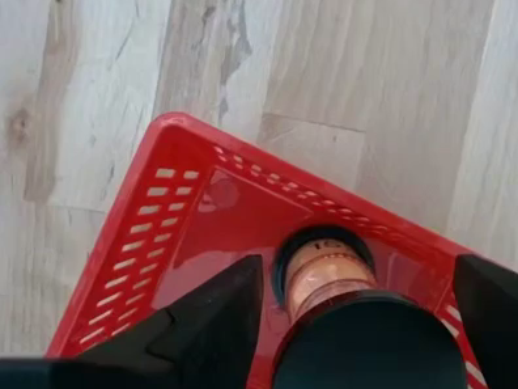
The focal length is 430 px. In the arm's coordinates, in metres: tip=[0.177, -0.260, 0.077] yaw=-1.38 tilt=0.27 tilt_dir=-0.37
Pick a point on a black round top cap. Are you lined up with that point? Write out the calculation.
Black round top cap: at (368, 363)
Going straight down, the gripper lands at: (356, 268)
Offset right in the picture ≈ -0.006 m (measured in the arm's xy plane; from this camera angle, the point appears right of the landing spot)
Offset up in the picture ≈ -0.008 m
Picture right, in the arm's axes = (cos(yaw), sin(yaw)) = (cos(-1.38), sin(-1.38)) = (0.190, -0.982)
Picture up, in the arm's axes = (-sin(yaw), cos(yaw)) = (0.982, 0.190)
Move = offset right * picture right + offset up * picture up = -0.006 * (0.190, -0.982) + (-0.008) * (0.982, 0.190) = (-0.009, 0.004) m
New position = tip + move = (0.177, -0.260) + (-0.009, 0.004) = (0.168, -0.256) m
Length of the move = sqrt((-0.009)^2 + 0.004^2) = 0.010 m
Lined up (within 0.02 m)? 0.010 < 0.02, so yes
